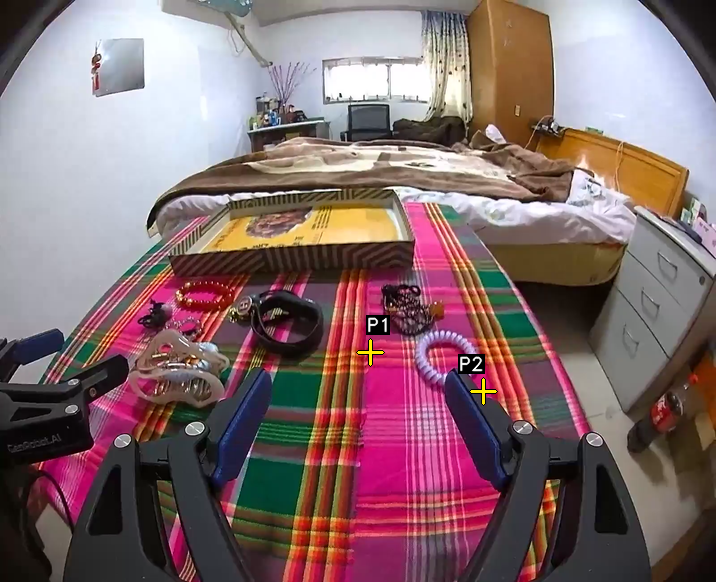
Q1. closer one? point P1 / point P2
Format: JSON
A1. {"answer": "point P2"}

